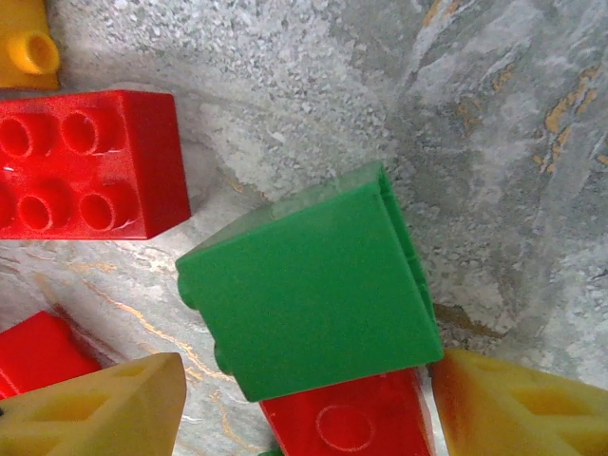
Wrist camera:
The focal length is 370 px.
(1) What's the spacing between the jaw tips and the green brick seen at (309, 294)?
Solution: Straight-line range from the fingertips to the green brick seen at (309, 294): 4.0 centimetres.
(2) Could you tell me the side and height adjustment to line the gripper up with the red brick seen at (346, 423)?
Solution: To center the red brick seen at (346, 423) on the tool axis, the gripper moves 0.8 centimetres right and 0.1 centimetres down.
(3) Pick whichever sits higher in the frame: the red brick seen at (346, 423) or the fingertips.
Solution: The fingertips are higher in the frame.
